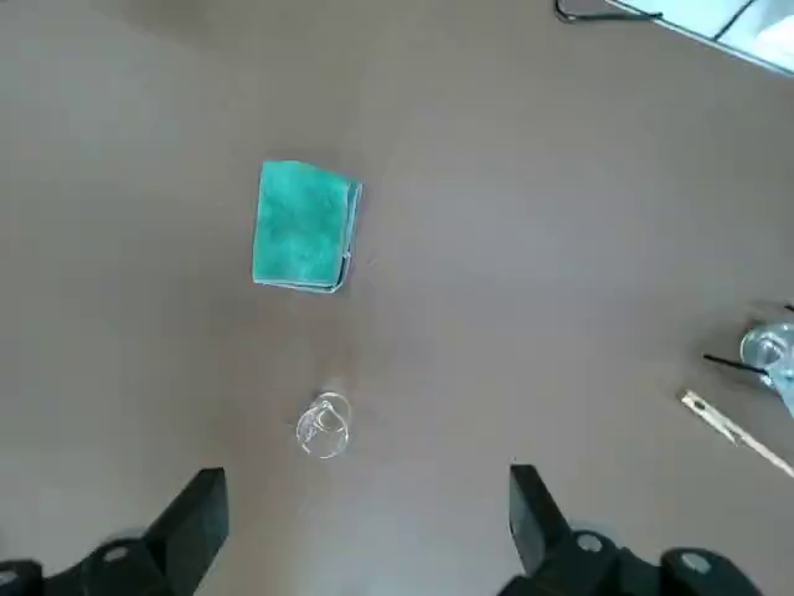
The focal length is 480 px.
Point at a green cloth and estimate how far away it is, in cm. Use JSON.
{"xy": [305, 226], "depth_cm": 57.4}
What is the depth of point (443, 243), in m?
0.59
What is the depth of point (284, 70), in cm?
57.0
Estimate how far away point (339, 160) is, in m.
0.58
